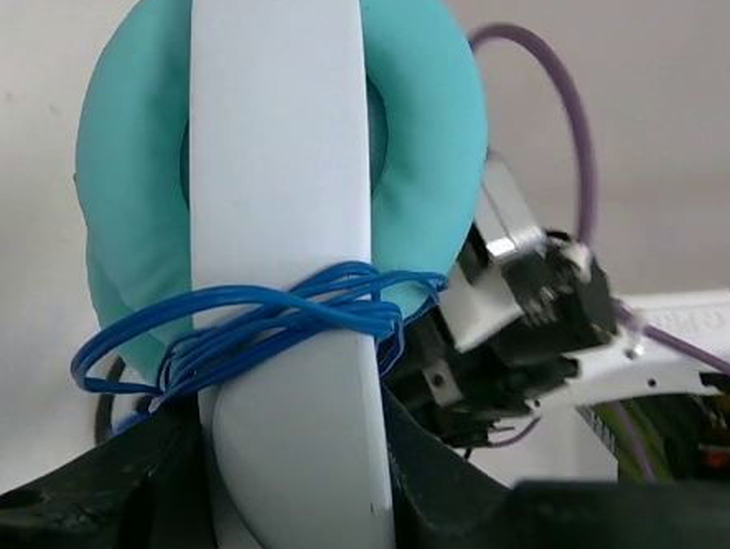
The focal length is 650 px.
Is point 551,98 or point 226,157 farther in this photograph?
point 551,98

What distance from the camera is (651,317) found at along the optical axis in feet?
1.42

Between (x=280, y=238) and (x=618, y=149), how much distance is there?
29.57 inches

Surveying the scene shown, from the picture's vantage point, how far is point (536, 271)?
25.7 cm

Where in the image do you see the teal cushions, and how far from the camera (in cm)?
[432,91], 12.6 cm

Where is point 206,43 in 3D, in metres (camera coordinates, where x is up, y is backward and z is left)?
(0.037, -0.105, 0.026)

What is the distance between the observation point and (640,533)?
0.04 meters

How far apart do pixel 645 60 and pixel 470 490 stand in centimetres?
71.9

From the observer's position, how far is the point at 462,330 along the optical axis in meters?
0.29

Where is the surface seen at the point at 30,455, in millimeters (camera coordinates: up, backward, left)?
(-130, -441, 240)

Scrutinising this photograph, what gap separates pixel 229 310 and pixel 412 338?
0.18 m

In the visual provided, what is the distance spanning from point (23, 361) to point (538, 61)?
1.950 ft

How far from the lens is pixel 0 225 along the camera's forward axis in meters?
0.48

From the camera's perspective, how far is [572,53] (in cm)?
71.5

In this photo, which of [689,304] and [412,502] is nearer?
[412,502]

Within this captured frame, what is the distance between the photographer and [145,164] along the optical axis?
0.12 m

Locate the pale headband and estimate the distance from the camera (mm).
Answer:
(284, 157), 102 mm

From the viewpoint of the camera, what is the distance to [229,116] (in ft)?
0.34

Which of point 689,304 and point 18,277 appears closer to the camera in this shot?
point 689,304
